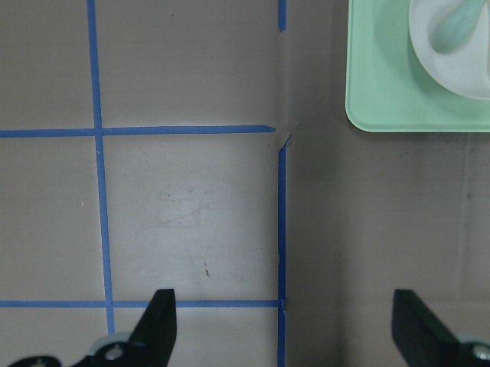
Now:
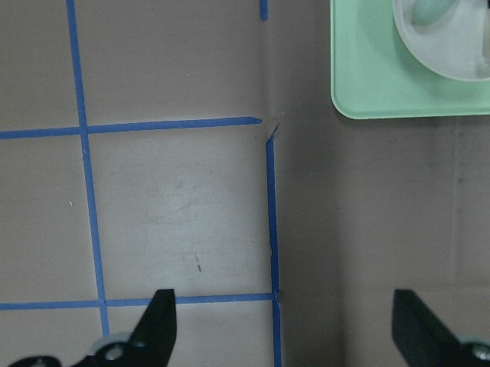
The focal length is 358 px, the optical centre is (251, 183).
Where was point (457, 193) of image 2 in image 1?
[465, 209]
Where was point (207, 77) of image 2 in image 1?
[223, 84]
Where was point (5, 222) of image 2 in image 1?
[16, 219]
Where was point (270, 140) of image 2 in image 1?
[283, 149]
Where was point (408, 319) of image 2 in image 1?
on the gripper
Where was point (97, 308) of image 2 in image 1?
[104, 309]
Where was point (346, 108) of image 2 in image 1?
[359, 121]
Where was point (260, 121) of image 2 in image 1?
[274, 129]
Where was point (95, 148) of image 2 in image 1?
[109, 150]
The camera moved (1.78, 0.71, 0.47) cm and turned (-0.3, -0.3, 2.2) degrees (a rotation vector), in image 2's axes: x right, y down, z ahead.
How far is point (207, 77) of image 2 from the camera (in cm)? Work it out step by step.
Match in image 1: (223, 84)
Lens distortion: small
Without the rotation = (223, 84) rotated by (0.3, 0.3, -2.2) degrees = (221, 83)
Shift in x = 221 − 207 = 14 px
Pixels from centre = 221 − 251 = -30 px
Depth = (focal length × move right − pixels from centre × move ahead) ÷ shift = (358 × 1.78 − (-30) × 0.47) ÷ 14 = (637.24 − (-14.1)) ÷ 14 = 651.34 ÷ 14 = 46.5 cm
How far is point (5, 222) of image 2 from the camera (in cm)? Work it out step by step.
Match in image 1: (16, 219)
Lens distortion: small
Without the rotation = (16, 219) rotated by (0.3, 0.3, -2.2) degrees = (20, 226)
Shift in x = 20 − 5 = 15 px
Pixels from centre = 20 − 251 = -231 px
Depth = (focal length × move right − pixels from centre × move ahead) ÷ shift = (358 × 1.78 − (-231) × 0.47) ÷ 15 = (637.24 − (-108.57)) ÷ 15 = 745.81 ÷ 15 = 49.7 cm
